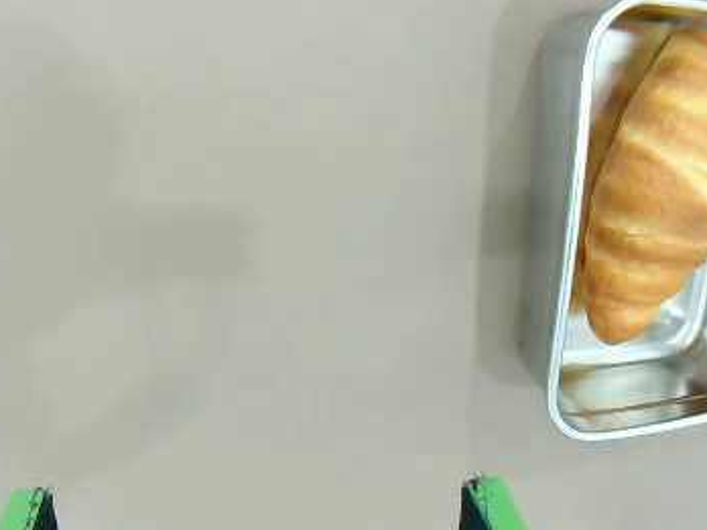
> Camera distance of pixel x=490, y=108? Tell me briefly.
Pixel x=490, y=108 lies at roughly 306 mm from the camera.
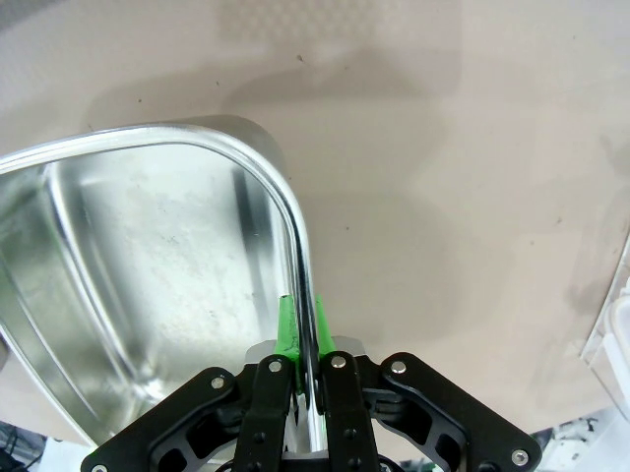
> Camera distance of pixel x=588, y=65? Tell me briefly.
Pixel x=588, y=65 lies at roughly 156 mm from the camera.
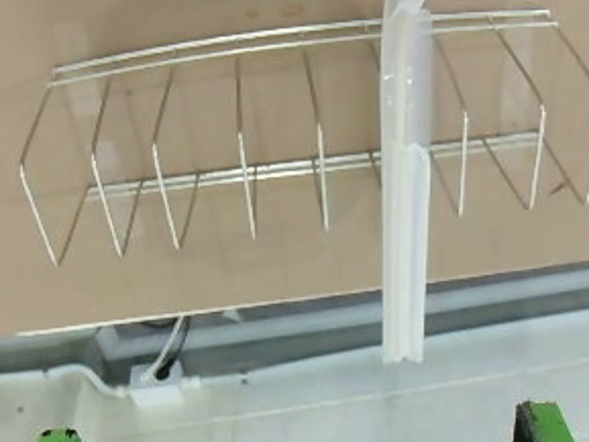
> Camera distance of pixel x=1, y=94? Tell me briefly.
Pixel x=1, y=94 lies at roughly 431 mm from the camera.
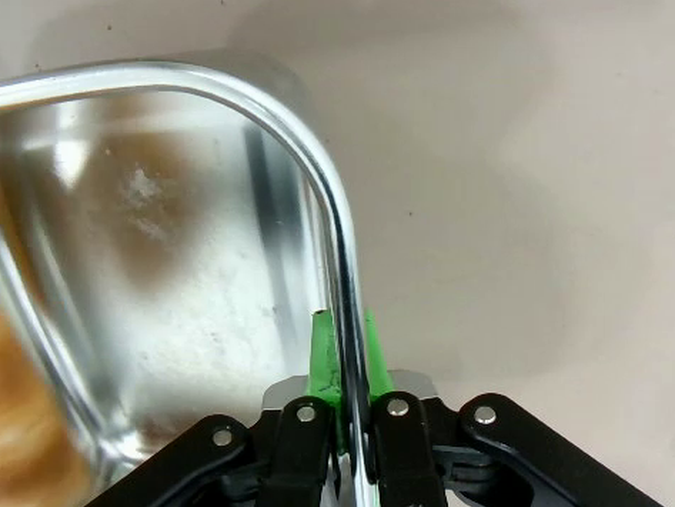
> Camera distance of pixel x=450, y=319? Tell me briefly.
Pixel x=450, y=319 lies at roughly 232 mm from the camera.
